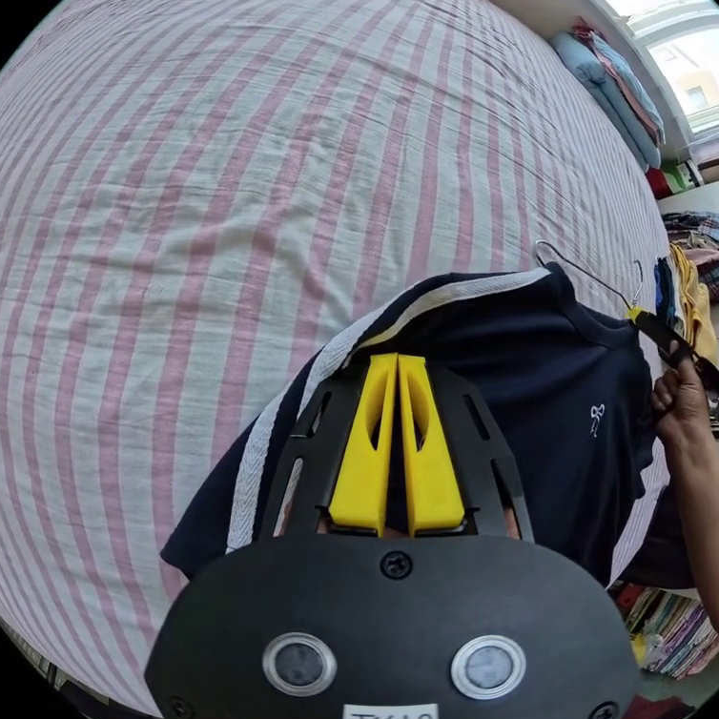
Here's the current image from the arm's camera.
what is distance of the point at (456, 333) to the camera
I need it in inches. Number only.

6

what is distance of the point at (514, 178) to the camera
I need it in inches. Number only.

8

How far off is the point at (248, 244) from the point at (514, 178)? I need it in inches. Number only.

10

